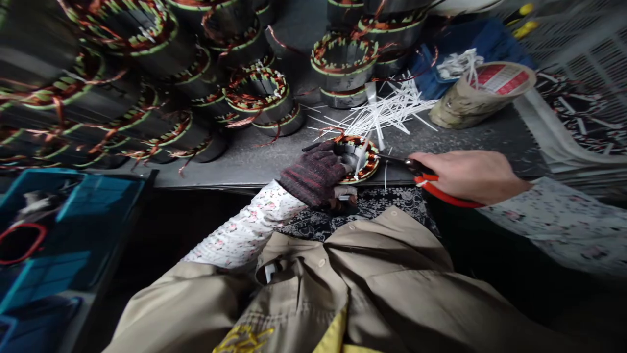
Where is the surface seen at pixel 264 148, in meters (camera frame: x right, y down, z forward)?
(-0.109, -0.089, 0.358)

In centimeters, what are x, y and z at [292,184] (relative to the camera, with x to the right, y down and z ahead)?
(-2.8, 1.4, 22.3)

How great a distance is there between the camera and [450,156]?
20.9 centimetres

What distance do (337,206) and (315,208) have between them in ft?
0.899

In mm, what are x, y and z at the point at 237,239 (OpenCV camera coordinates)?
(-106, 118, 221)

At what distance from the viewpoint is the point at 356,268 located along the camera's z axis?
0.735 feet

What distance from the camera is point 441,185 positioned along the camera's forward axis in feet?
0.701

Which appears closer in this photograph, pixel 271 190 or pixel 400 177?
pixel 271 190

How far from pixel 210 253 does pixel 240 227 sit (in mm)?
62

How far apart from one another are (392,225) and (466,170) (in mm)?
252

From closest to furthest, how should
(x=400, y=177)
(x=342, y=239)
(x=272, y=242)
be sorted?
1. (x=400, y=177)
2. (x=342, y=239)
3. (x=272, y=242)

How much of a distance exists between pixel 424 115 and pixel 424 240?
36.2cm

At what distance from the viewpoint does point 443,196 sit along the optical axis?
21.3 centimetres

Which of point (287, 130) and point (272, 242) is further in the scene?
point (272, 242)

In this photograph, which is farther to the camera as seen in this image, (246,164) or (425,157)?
(246,164)

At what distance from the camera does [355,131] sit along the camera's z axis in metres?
0.332

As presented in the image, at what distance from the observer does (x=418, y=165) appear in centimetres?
22.8

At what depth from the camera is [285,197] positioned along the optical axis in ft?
0.696

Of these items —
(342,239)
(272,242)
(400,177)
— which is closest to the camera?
(400,177)

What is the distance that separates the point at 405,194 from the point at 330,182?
289mm

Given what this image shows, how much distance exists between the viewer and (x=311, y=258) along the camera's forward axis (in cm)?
27.4

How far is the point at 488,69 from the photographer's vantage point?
0.239 metres

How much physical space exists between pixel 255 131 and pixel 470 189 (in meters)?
0.424
